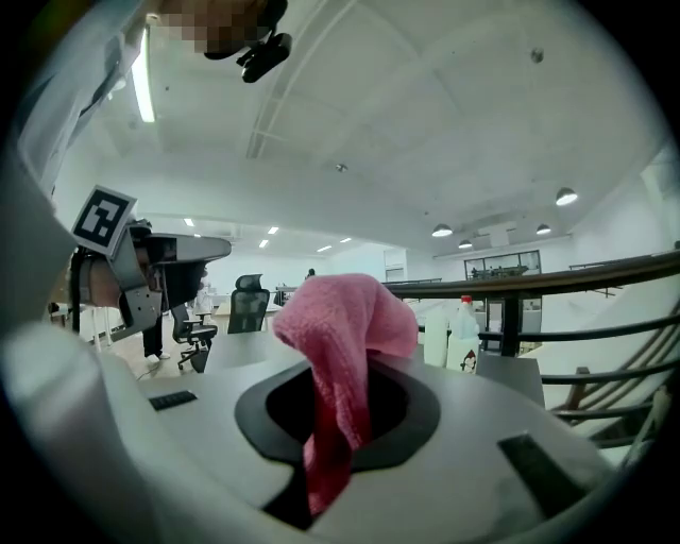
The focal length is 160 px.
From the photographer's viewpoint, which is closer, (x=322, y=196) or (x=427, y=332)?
(x=427, y=332)

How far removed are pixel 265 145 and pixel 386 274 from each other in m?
5.266

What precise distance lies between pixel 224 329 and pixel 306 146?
3116mm

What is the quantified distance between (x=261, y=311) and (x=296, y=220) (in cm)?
216.4

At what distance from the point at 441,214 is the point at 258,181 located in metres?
5.553

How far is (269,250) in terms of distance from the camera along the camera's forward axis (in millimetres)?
6132

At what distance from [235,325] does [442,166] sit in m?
4.507

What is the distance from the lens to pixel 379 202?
4101 millimetres

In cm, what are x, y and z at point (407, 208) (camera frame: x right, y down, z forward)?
(210.8, -193.1, 476.1)

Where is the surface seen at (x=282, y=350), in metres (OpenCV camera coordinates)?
(-0.253, 0.345, 0.619)

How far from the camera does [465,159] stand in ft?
8.152

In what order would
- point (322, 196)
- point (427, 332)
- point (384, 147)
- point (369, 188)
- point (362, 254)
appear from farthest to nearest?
point (362, 254) → point (369, 188) → point (322, 196) → point (384, 147) → point (427, 332)

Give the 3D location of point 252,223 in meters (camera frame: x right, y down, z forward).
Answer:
(-1.555, -0.792, 2.541)

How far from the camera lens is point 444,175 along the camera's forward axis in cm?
310.8

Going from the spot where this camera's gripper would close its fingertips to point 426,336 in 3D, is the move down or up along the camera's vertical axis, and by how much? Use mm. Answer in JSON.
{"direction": "down", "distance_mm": 159}

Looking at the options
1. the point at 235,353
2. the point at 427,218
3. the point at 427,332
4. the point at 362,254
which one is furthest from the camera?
the point at 362,254

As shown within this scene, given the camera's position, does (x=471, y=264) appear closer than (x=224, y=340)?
No

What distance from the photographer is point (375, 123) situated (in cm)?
206.1

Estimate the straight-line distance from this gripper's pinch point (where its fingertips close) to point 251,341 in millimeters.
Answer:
804

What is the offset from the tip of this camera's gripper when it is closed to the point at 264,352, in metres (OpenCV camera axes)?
(-0.317, 0.295, 0.484)

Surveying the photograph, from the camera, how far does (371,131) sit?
2.215 meters

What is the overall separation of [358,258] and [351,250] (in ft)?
1.719

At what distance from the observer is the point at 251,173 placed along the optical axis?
2408 mm

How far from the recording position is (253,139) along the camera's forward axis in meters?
1.963

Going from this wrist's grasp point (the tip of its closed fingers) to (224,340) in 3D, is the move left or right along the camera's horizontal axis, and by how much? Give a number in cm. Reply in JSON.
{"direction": "left", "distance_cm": 59.3}

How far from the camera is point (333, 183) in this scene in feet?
10.880

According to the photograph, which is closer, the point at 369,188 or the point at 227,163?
the point at 227,163
